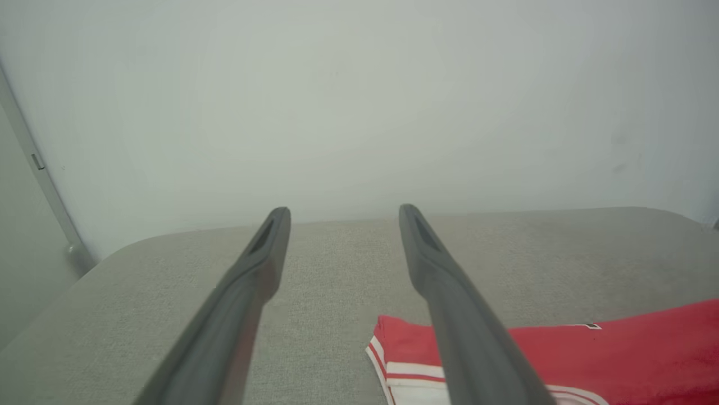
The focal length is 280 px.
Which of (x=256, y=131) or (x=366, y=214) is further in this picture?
(x=366, y=214)

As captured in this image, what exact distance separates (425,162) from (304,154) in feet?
0.941

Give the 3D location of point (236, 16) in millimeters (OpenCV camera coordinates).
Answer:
(-232, -340, 516)

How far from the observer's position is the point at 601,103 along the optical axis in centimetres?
64.7

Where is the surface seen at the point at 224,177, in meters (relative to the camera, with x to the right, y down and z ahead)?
(-0.311, -0.038, 0.638)

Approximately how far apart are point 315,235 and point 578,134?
0.696 metres

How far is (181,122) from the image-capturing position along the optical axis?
58.2 cm

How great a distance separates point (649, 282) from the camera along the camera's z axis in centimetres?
33.2

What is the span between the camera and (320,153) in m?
0.633

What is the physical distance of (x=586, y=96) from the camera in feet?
2.095

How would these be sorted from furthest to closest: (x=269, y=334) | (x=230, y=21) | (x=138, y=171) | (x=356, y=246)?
(x=138, y=171), (x=230, y=21), (x=356, y=246), (x=269, y=334)

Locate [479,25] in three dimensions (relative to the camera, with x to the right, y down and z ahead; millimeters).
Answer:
(251, -349, 559)

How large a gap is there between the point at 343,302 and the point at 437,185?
0.456 m

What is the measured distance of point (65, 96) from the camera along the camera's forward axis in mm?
539

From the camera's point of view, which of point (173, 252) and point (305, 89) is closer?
point (173, 252)

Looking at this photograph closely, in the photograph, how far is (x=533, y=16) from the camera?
22.08 inches

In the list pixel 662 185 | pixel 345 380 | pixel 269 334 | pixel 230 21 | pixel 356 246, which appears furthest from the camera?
pixel 662 185

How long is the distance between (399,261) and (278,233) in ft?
1.052

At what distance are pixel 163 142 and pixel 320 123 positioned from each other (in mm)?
347

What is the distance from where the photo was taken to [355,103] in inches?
23.54

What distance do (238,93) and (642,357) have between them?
0.706 meters

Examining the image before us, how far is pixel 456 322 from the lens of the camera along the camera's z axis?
0.064 m
